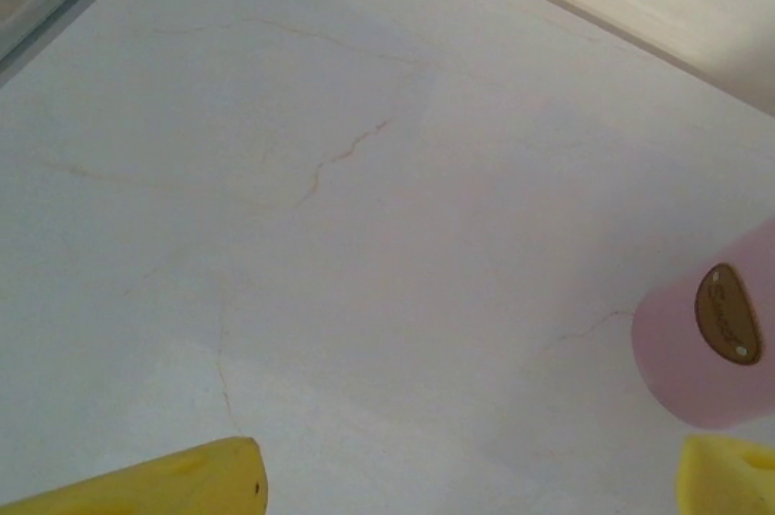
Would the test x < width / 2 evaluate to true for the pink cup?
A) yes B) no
B
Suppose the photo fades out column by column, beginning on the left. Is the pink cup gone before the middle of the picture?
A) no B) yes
A
